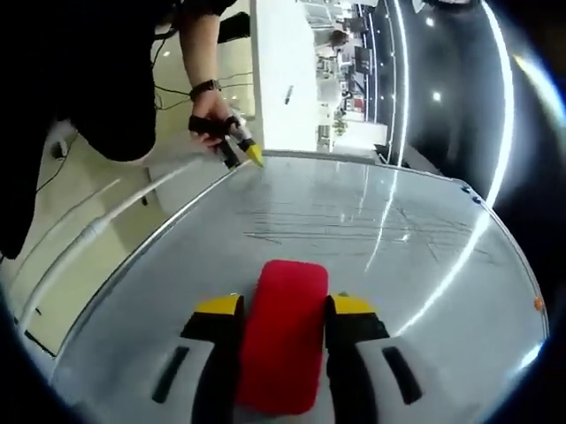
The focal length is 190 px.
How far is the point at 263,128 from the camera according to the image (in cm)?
51.6

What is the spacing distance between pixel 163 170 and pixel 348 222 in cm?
85.5

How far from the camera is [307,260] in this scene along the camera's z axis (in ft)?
0.551

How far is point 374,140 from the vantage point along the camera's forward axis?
202.82 inches

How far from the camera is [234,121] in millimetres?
346

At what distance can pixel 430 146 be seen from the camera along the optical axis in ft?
8.089

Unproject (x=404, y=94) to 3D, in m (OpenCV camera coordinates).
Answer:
(2.819, -2.823, 2.977)

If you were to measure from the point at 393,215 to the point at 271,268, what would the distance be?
187 millimetres

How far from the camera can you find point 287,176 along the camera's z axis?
0.340 m

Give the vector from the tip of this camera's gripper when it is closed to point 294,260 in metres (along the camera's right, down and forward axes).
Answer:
(-0.002, -0.013, 0.041)

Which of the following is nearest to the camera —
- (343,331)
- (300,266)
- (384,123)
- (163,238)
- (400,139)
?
(343,331)

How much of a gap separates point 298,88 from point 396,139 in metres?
4.564

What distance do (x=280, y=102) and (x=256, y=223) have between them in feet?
1.901

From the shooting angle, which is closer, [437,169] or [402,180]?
[402,180]

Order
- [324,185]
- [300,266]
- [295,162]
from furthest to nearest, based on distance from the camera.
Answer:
[295,162], [324,185], [300,266]

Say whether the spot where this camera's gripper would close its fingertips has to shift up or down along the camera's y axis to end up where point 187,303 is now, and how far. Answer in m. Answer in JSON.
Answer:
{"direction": "down", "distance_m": 0.019}

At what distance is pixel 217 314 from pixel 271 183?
25.3cm

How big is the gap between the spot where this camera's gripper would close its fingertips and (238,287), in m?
0.053

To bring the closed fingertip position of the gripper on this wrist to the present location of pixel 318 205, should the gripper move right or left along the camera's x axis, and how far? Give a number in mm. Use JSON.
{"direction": "right", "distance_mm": 36}

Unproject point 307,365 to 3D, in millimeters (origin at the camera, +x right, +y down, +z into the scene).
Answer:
(11, 74, 69)

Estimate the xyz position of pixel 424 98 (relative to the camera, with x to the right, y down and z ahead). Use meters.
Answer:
(2.737, -2.274, 2.310)

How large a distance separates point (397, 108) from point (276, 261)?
555.8 centimetres

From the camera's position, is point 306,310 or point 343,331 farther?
point 306,310

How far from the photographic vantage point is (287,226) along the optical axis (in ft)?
0.693

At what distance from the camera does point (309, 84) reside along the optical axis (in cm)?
101.1

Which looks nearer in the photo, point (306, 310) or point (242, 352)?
point (242, 352)

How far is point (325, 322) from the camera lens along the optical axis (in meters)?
0.090
